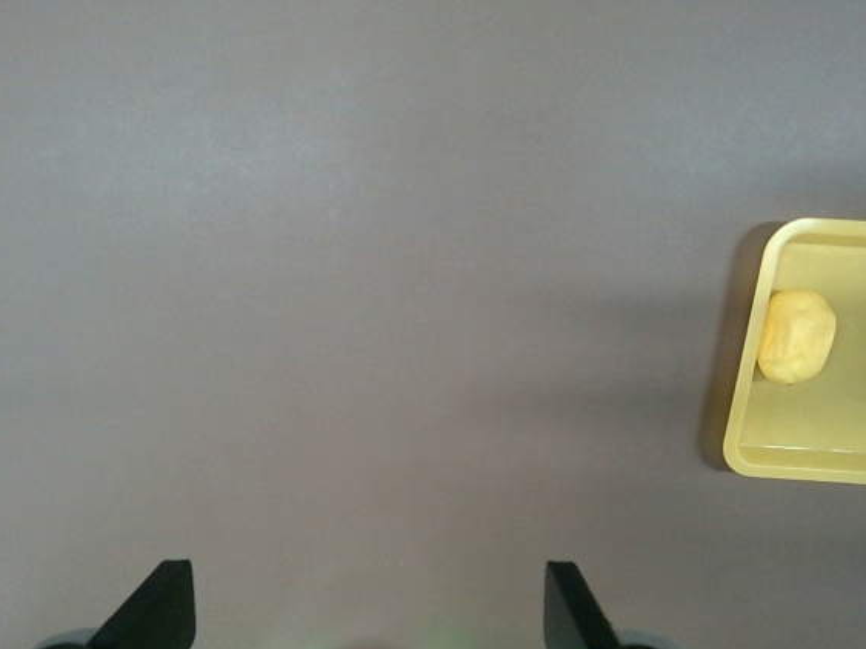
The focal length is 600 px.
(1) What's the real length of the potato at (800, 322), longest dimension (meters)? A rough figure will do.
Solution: 0.09 m
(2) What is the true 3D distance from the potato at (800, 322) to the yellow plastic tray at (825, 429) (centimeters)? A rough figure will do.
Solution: 15 cm
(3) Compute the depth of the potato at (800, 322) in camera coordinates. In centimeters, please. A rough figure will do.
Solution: 56 cm
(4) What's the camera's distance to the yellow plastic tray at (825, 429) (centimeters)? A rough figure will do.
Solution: 63 cm
